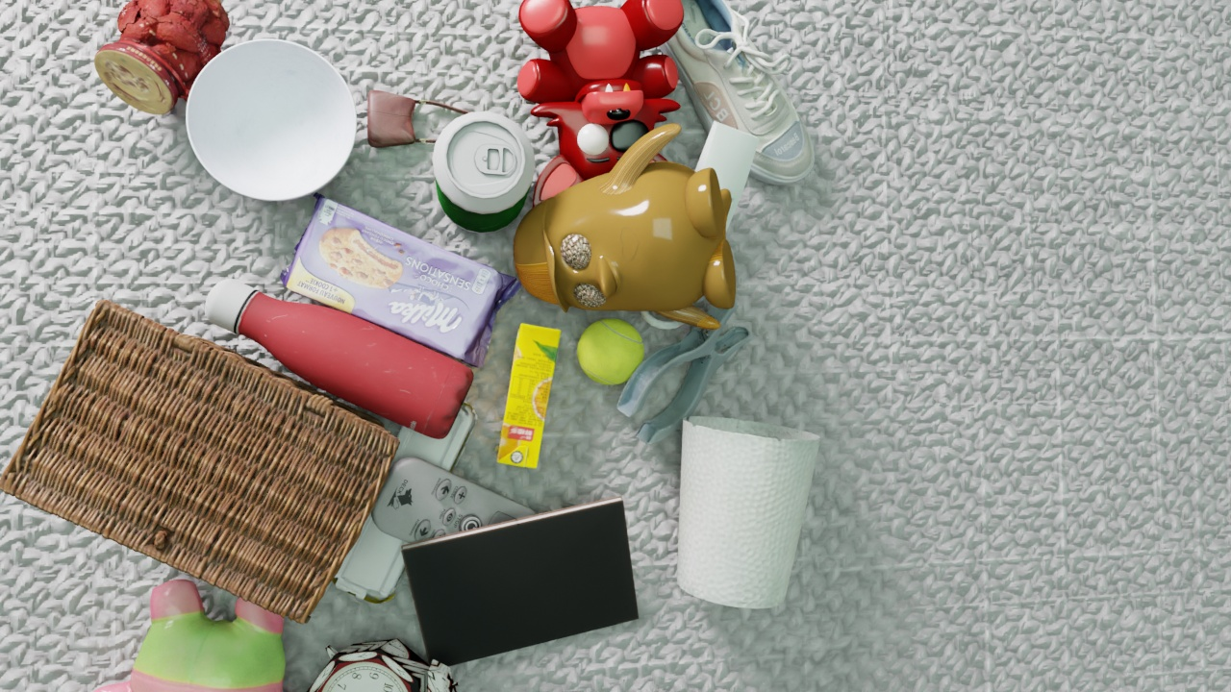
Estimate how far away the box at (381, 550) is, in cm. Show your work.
Opposite edges: (464, 404), (369, 602)
True size across the line of sight ≈ 21.0 cm
Apparent size = √((464 - 369)² + (602 - 404)²) = 220 px
Focal length ≈ 880 px
Depth = focal length · true size / apparent size = 880 · 21.0 / 220 = 84.0 cm
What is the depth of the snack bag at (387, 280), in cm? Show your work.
Opposite edges: (299, 240), (493, 322)
True size across the line of sight ≈ 20.1 cm
Apparent size = √((493 - 299)² + (322 - 240)²) = 211 px
Depth = focal length · true size / apparent size = 880 · 20.1 / 211 = 83.8 cm
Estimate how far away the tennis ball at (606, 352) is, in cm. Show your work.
Opposite edges: (576, 352), (644, 352)
True size across the line of sight ≈ 6.7 cm
Apparent size = 644 - 576 = 68 px
Depth = focal length · true size / apparent size = 880 · 6.7 / 68 = 86.7 cm
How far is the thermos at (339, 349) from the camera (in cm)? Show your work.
Opposite edges: (208, 294), (462, 405)
True size across the line of sight ≈ 24.9 cm
Apparent size = √((462 - 208)² + (405 - 294)²) = 277 px
Depth = focal length · true size / apparent size = 880 · 24.9 / 277 = 79.1 cm
